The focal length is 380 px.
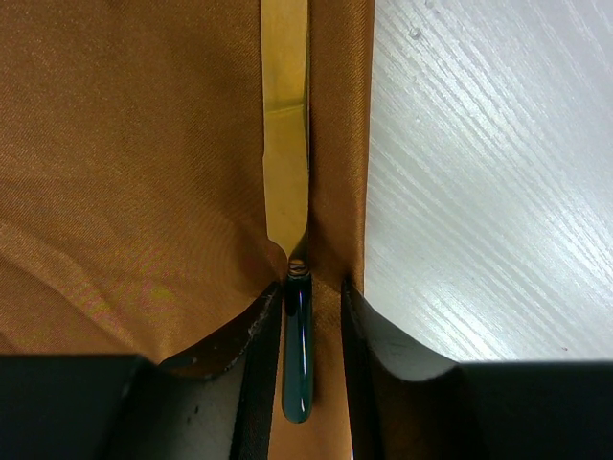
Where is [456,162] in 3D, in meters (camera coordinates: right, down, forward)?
(0.049, -0.023, 0.126)

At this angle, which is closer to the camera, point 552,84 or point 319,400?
point 552,84

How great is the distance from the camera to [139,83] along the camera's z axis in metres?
0.111

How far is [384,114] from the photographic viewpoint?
118 millimetres

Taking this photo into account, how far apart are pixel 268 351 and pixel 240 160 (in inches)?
2.39

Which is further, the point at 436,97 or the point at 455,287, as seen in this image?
the point at 455,287

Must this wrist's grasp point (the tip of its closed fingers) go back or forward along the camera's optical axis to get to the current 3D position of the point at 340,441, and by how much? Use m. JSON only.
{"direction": "forward", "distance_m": 0.048}

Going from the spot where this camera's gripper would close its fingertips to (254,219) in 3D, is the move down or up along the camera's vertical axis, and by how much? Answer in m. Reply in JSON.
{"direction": "up", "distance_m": 0.023}

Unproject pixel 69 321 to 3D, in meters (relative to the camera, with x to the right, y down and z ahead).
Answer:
(-0.101, 0.037, 0.155)

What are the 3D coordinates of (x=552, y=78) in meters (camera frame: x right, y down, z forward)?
(0.073, -0.047, 0.113)

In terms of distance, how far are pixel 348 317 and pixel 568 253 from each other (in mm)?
93

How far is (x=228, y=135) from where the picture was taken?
0.119 meters

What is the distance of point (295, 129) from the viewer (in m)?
0.116

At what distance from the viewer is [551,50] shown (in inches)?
4.30

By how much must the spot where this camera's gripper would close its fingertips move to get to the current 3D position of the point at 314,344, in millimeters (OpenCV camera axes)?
(3, 28, 7)

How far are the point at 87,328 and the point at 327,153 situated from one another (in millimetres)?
125

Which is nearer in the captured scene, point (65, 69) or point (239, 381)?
point (239, 381)

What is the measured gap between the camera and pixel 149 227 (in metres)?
0.134

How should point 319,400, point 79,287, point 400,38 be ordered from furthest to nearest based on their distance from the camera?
point 319,400 > point 79,287 > point 400,38

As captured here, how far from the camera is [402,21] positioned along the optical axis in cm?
10.5

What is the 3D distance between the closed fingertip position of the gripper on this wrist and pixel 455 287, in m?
0.060

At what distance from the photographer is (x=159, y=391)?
42 millimetres

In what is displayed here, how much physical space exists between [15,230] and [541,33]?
0.184m

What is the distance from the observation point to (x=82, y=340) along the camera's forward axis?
0.160m

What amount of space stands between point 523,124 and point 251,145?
88mm

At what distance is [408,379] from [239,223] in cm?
9.6

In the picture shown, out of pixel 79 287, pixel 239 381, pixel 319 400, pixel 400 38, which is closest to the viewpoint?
pixel 239 381
